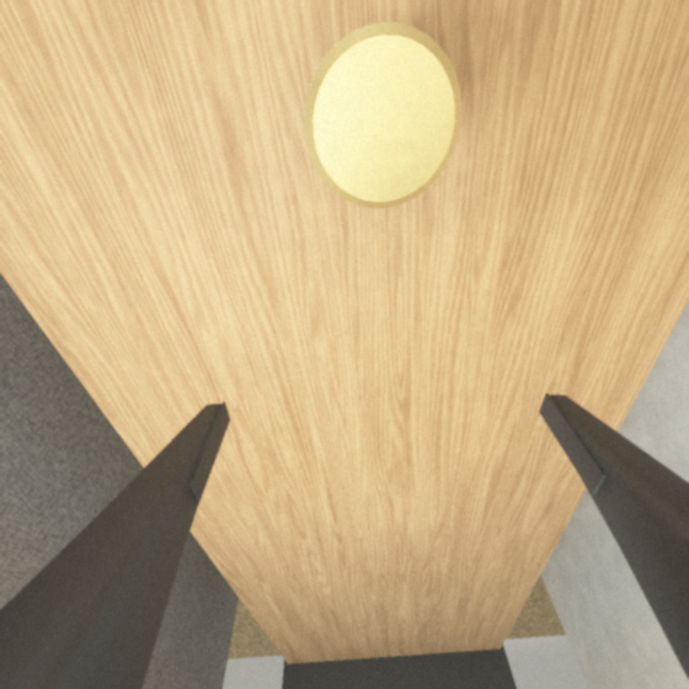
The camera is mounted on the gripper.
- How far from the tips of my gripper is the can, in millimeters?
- 116 millimeters
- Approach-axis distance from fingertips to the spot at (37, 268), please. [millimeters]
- 197 millimeters
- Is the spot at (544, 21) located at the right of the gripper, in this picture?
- Yes
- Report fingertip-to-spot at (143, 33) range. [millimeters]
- 269 millimeters
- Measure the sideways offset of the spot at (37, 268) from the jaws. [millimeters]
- Left by 277 millimeters
